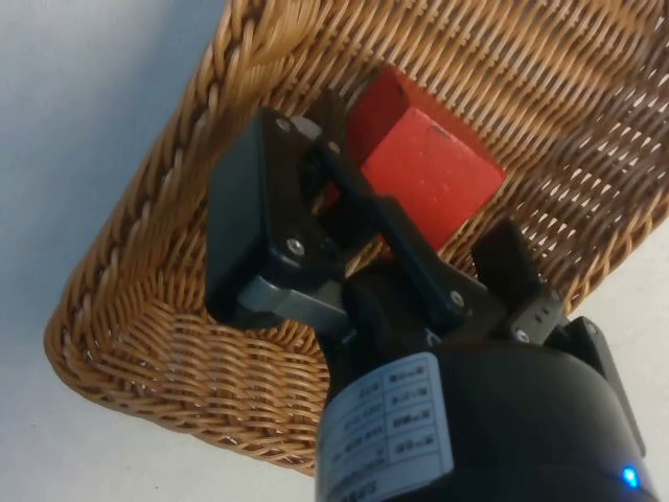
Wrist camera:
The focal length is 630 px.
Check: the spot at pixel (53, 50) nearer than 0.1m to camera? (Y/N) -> N
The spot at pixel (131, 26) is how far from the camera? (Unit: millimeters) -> 254mm, roughly.
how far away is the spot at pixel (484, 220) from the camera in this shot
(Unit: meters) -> Maybe 0.311m.
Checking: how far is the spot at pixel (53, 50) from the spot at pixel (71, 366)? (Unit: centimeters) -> It comes to 12.8cm.
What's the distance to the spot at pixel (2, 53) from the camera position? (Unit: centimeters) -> Approximately 25.4cm.
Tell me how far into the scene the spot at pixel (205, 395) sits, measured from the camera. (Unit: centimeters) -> Close to 30.5cm.
